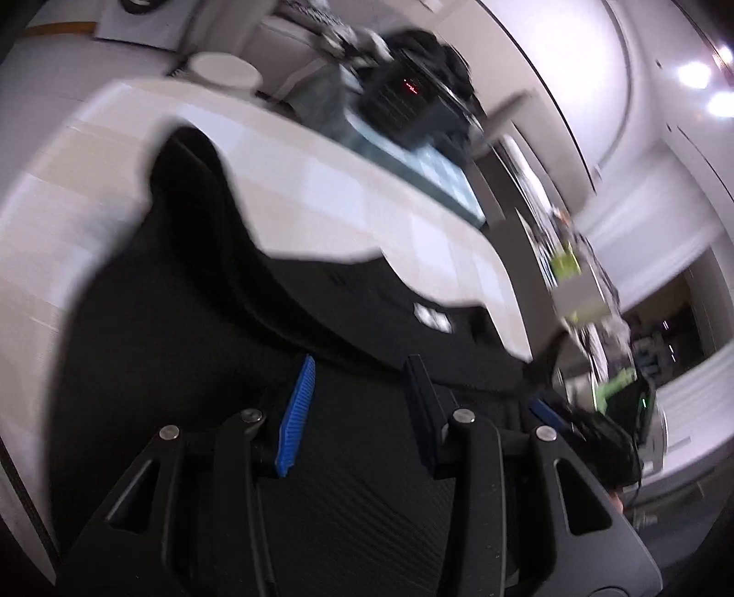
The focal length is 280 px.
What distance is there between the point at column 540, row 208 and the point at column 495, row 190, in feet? 1.5ft
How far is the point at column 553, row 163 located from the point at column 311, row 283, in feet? 12.0ft
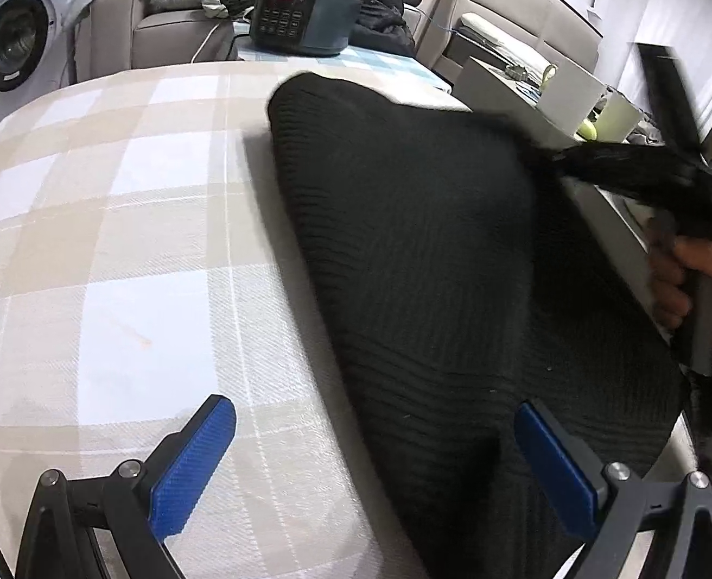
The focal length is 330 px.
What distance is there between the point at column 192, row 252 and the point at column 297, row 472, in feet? 0.4ft
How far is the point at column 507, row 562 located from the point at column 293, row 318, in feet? 0.5ft
